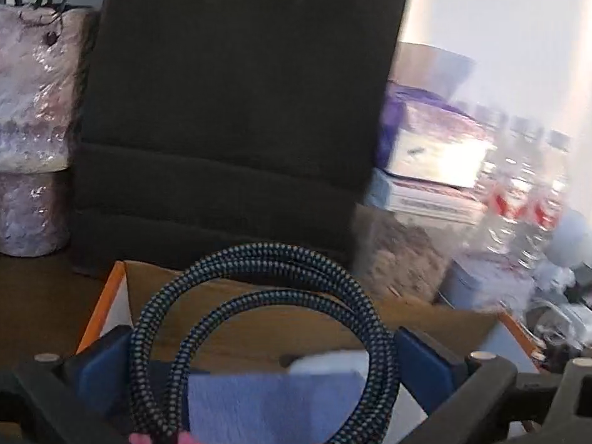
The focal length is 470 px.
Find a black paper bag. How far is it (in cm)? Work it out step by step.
Pixel: (240, 64)
Endpoints: (87, 85), (375, 145)
Apparent span = √((375 - 87)² + (145 - 85)²) = 294 px
Physical span ≈ 25.4 cm
Distance = focal length × physical span / apparent span = 470 × 25.4 / 294 = 40.6 cm
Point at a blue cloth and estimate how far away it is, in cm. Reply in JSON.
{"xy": [244, 414], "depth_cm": 23.5}
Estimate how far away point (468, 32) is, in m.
0.480
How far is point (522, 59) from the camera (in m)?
0.496
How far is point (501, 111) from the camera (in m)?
0.520
